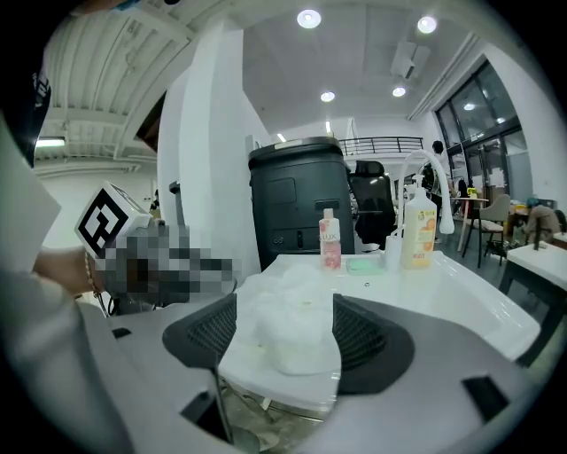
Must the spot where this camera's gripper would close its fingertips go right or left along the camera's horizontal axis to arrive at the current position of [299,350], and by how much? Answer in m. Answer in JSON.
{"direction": "right", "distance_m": 0.032}

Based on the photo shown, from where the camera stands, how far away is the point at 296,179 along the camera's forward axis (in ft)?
2.022

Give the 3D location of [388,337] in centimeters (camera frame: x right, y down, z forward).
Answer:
(4.3, 4.4, 3.7)

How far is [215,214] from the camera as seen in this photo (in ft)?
1.420

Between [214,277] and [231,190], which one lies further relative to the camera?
[231,190]

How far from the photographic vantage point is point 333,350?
15.8 centimetres

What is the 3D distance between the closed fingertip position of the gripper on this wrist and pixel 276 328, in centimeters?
16.7

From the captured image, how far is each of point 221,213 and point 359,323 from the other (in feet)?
1.619

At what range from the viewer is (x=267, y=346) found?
17.7 cm

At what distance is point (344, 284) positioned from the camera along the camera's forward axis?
0.379m

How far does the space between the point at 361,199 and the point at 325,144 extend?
0.849 meters

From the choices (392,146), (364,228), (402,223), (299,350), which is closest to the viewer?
(299,350)

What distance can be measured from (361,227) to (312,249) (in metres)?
0.678

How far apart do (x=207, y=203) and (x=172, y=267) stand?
37.6cm

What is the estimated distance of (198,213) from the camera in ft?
1.475

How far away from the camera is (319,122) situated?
15.182ft

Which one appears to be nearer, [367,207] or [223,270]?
[223,270]

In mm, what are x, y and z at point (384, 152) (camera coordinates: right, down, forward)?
(4131, -3171, 4192)

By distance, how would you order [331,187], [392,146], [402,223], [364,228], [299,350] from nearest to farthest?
[299,350] → [402,223] → [331,187] → [364,228] → [392,146]

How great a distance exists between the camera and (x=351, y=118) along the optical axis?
4.135 metres

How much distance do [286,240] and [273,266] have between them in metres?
0.210

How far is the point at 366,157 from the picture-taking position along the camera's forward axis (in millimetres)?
4516

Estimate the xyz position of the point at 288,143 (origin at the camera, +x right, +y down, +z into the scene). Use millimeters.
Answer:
(25, -391, 539)

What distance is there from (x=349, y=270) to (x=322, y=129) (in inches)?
254.76

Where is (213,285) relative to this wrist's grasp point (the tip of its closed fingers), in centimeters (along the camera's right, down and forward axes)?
(-6.9, 0.7, 2.4)

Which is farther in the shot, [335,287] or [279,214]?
[279,214]

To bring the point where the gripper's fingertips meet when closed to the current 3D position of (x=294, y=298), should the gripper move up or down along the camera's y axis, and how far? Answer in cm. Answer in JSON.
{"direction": "down", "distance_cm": 11.1}
